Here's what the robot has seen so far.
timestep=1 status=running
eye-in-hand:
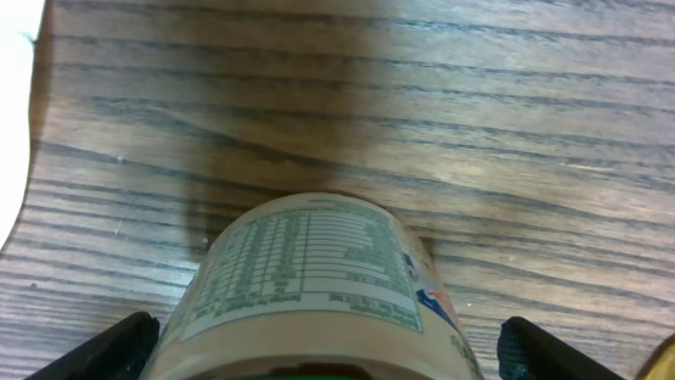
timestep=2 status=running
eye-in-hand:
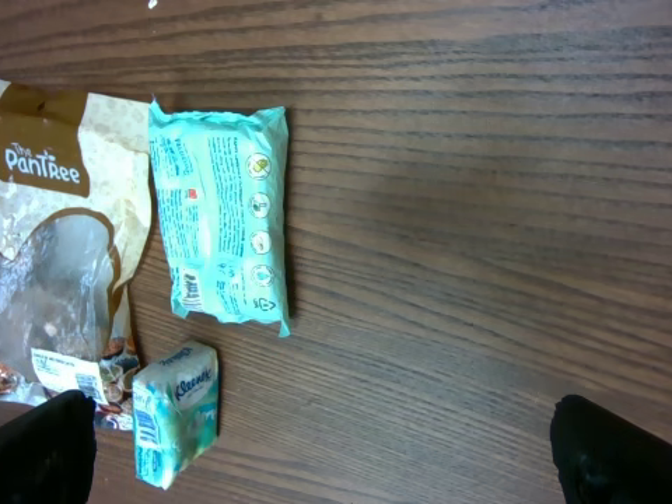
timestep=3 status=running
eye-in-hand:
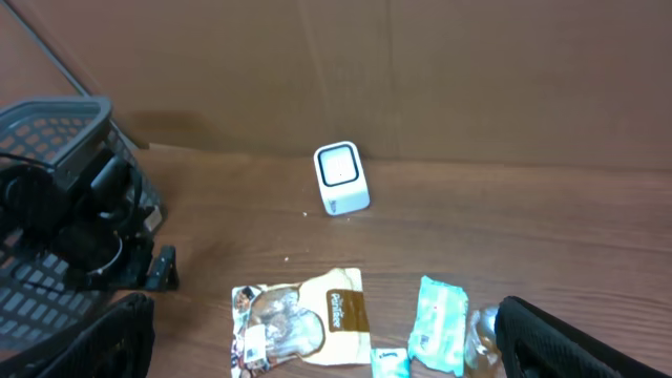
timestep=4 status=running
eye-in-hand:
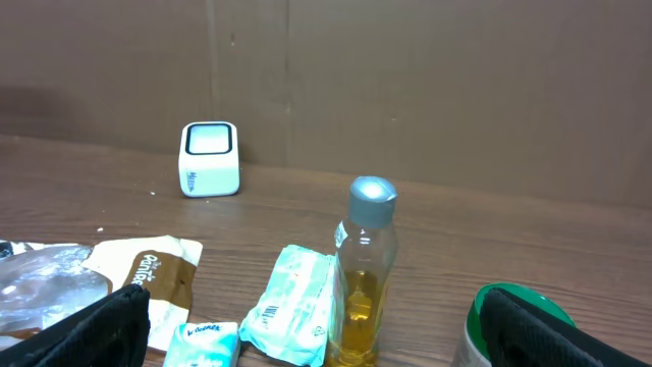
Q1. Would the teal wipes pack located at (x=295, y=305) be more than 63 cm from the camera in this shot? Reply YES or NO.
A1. NO

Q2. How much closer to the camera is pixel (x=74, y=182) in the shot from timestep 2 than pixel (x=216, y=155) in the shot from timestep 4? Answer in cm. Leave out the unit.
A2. 23.6

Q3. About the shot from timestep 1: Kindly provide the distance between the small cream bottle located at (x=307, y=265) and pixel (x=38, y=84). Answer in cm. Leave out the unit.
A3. 7.9

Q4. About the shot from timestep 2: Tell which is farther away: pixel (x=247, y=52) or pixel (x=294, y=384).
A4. pixel (x=294, y=384)

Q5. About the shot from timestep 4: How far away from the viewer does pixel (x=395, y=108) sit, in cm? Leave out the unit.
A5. 56.8

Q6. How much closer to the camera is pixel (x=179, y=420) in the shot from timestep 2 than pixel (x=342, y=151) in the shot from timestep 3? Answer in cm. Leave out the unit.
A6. 41.7

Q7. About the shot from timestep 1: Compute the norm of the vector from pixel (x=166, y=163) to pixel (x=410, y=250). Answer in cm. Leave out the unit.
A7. 6.6

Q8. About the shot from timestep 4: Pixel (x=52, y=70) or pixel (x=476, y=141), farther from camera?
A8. pixel (x=52, y=70)

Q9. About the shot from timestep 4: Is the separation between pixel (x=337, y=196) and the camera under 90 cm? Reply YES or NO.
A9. YES

